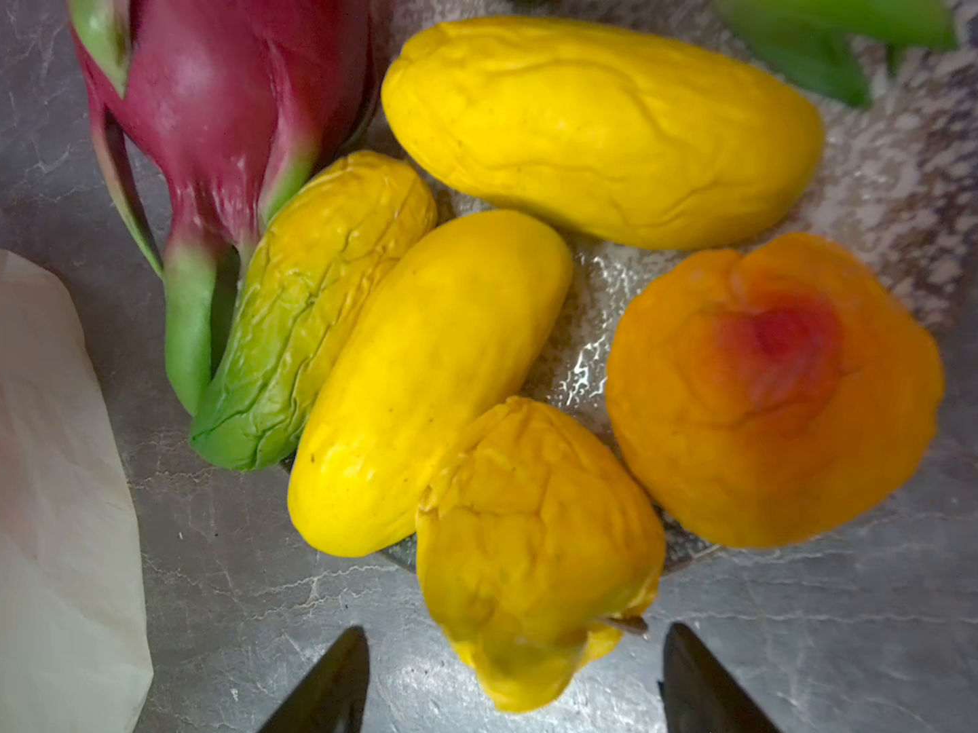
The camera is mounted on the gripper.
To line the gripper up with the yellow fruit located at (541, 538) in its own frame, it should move 0.006 m right and 0.021 m up.
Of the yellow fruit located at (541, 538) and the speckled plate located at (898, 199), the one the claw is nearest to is the yellow fruit.
